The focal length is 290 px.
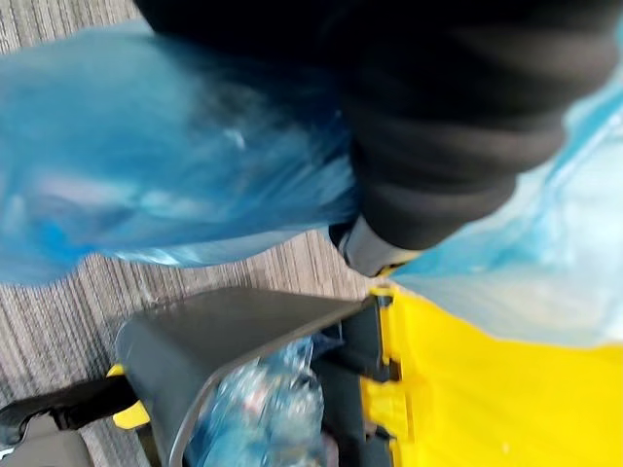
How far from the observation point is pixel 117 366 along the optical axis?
496mm

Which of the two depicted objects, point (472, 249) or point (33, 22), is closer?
point (472, 249)

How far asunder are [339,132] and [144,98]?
50 millimetres

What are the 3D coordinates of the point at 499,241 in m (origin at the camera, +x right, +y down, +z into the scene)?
(0.052, 0.000, 0.085)

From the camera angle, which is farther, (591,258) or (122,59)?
(591,258)

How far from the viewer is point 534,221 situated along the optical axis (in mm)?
85

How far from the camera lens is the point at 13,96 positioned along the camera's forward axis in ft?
0.21

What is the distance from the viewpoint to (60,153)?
0.232ft

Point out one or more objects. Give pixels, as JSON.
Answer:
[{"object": "large trash can", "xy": [225, 332]}]

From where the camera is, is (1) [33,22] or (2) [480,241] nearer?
(2) [480,241]

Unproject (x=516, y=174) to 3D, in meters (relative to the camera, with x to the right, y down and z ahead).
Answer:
(0.043, -0.015, 0.064)

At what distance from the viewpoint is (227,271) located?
2.206 ft

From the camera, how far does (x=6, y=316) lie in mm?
428

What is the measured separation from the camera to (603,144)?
81 millimetres

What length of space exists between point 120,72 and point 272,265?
701mm

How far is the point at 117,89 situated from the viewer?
0.07 m

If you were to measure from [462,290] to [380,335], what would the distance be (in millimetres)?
306
